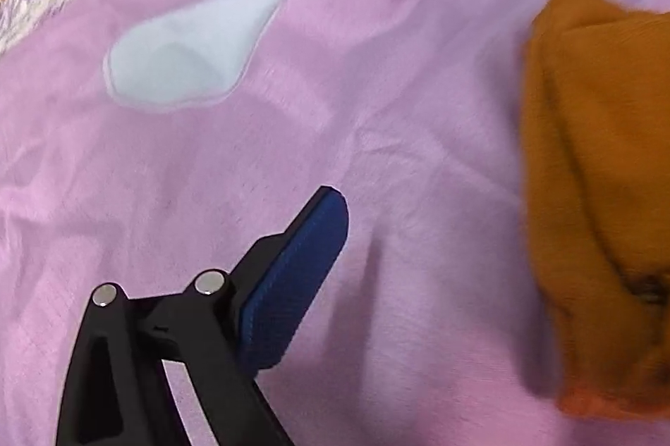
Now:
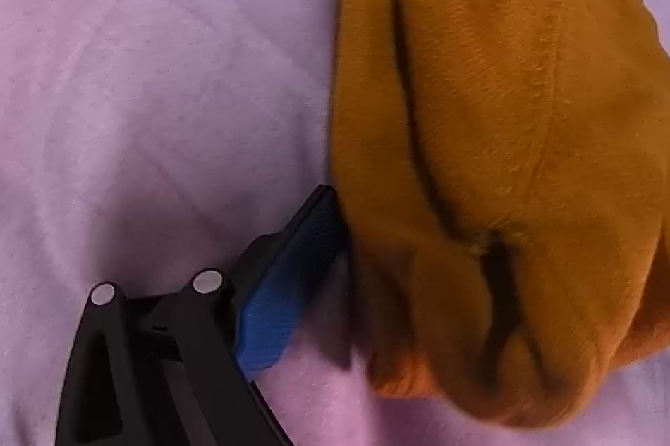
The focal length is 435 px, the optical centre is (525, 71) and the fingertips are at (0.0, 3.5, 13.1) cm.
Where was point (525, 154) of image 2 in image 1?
out of view
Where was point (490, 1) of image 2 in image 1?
[626, 103]
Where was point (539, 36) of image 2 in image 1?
out of view
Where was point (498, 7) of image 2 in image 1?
[633, 105]
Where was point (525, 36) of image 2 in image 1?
[660, 121]
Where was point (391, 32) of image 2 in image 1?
[560, 147]
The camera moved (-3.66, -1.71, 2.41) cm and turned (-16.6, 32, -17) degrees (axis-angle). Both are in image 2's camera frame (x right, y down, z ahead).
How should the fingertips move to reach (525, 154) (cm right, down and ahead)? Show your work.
Match in image 1: out of view, so can't triangulate
Depth by eye ~ 10.3 cm
Right of the camera = (x - centre x) * depth / focal length = (525 - 525) * 10.3 / 435 = 0.0 cm
Down from the camera = (y - centre y) * depth / focal length = (154 - 71) * 10.3 / 435 = 2.0 cm
Offset = (right, down, depth) - fingertips = (0.0, 2.0, 10.3) - (0.0, 3.5, 13.1) = (0.0, -1.5, -2.8) cm
Between the fingers? no
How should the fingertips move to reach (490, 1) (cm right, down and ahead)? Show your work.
Match in image 1: (626, 103)
Lens distortion: small
With the camera's turn undone = (626, 103) rotated by (16.6, -32, 17) degrees = (383, -36)
Disparity in x = 383 - 490 = -107 px
Pixels from centre = 383 - 525 = -142 px
Depth = (focal length * move right - pixels from centre * move ahead) / disparity = (435 * (-3.66) - (-142) * 2.41) / (-107) = (-1592.1 - (-342.22)) / (-107) = -1249.88 / (-107) = 11.7 cm
Right of the camera = (x - centre x) * depth / focal length = (490 - 525) * 11.7 / 435 = -0.9 cm
Down from the camera = (y - centre y) * depth / focal length = (1 - 71) * 11.7 / 435 = -1.9 cm
Offset = (right, down, depth) - fingertips = (-0.9, -1.9, 11.7) - (0.0, 3.5, 13.1) = (-0.9, -5.4, -1.4) cm
Between the fingers? no
